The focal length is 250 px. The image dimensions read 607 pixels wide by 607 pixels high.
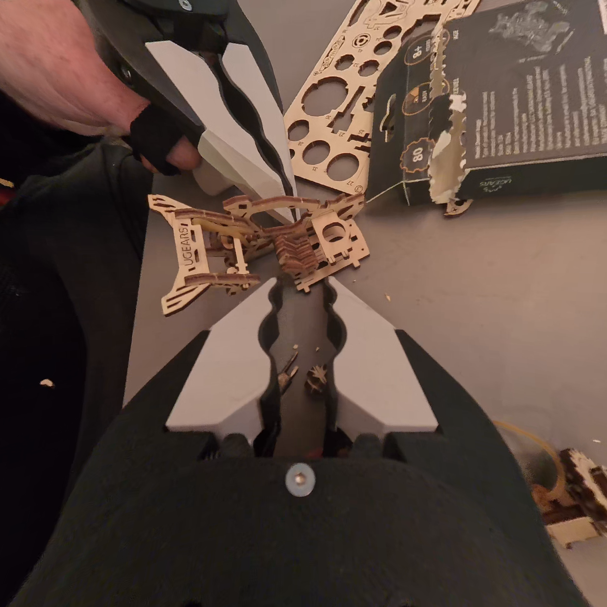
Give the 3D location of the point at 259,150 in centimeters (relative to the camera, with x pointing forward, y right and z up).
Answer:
(14.0, -2.4, 8.4)

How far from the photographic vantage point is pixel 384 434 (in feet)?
0.204

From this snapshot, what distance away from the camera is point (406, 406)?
0.222 ft

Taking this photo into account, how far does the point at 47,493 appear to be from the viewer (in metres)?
0.177

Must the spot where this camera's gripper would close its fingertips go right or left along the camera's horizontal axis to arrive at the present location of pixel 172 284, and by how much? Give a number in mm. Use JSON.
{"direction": "left", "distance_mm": 101}

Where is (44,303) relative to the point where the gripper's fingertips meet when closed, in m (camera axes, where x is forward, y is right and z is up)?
(0.048, -0.205, -0.014)

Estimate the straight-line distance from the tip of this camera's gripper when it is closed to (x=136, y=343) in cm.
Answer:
13.9

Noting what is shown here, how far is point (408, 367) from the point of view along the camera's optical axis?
0.259ft

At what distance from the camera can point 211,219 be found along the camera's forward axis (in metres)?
0.121

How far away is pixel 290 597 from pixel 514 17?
0.762 ft

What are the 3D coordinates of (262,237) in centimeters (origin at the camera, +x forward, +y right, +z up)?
(14.8, -2.4, 3.8)

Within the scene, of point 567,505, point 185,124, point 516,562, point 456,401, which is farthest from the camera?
point 185,124

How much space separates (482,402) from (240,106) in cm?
20.1

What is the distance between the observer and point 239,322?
0.097 m

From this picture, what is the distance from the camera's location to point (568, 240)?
0.122 meters

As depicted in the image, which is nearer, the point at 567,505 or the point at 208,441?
the point at 208,441

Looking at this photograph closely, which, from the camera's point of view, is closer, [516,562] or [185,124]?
[516,562]

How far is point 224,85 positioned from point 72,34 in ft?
0.241

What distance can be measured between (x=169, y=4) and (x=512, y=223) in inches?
7.78

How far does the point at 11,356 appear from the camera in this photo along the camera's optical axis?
0.564 ft

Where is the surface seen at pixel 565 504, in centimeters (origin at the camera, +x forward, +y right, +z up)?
(9.4, 9.7, -7.4)

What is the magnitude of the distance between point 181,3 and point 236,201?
0.325ft

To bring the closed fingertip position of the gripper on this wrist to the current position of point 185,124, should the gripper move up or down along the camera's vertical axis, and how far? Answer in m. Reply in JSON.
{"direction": "up", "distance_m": 0.072}

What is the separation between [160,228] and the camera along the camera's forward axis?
0.214m

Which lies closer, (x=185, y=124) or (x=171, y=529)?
(x=171, y=529)

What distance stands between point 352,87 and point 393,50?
0.036 meters

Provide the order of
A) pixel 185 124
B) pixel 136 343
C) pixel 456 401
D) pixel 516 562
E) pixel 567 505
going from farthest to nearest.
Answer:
pixel 136 343 → pixel 185 124 → pixel 567 505 → pixel 456 401 → pixel 516 562
